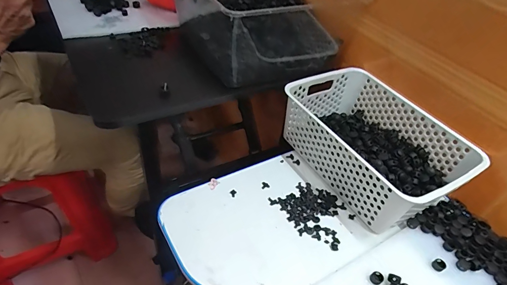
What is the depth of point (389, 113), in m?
0.535
